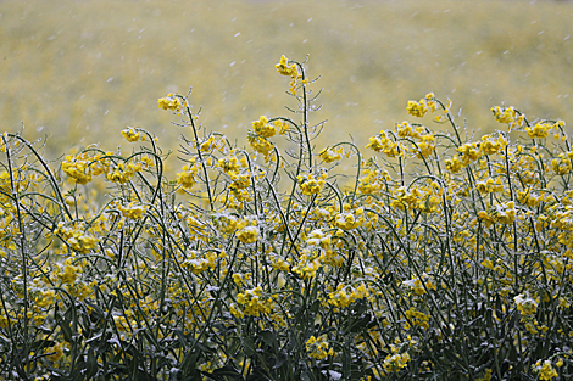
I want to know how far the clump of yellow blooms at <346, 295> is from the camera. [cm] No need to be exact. 122 cm
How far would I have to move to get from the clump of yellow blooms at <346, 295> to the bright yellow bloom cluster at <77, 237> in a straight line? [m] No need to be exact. 0.48 m
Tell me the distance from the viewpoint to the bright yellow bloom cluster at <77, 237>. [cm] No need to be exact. 114 cm
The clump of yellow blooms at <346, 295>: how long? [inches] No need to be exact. 3 in
